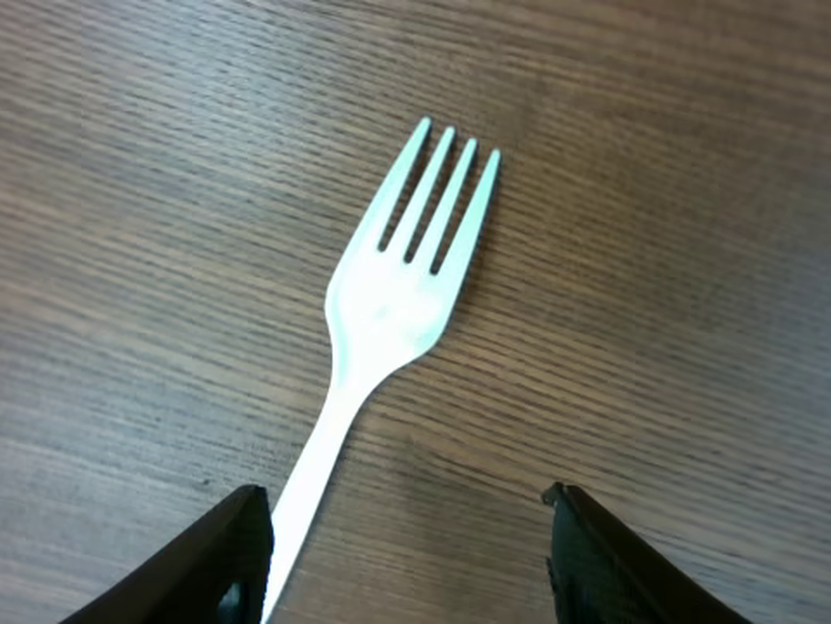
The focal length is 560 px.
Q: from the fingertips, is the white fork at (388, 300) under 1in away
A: No
